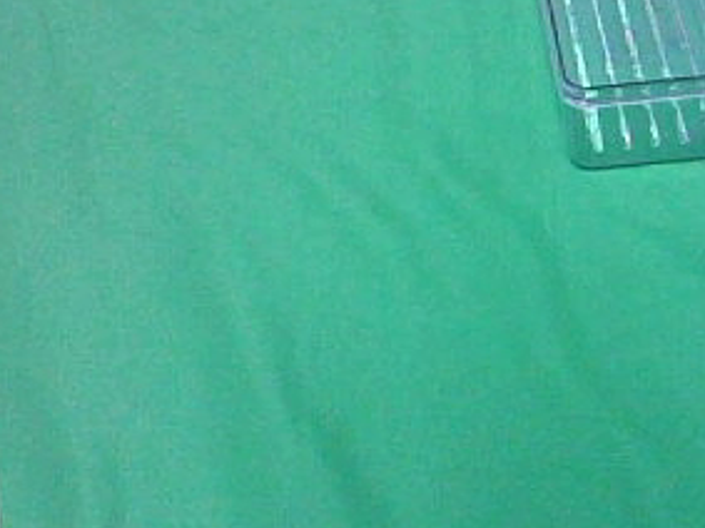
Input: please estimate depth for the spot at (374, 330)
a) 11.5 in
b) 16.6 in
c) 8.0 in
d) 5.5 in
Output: b
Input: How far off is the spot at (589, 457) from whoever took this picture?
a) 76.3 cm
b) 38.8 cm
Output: b
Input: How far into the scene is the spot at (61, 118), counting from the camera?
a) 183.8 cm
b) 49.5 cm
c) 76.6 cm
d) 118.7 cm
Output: b
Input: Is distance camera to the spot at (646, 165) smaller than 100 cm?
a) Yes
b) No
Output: a
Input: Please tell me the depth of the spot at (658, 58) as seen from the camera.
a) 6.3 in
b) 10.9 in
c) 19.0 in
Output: c
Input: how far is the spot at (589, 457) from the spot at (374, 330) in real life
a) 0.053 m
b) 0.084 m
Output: b
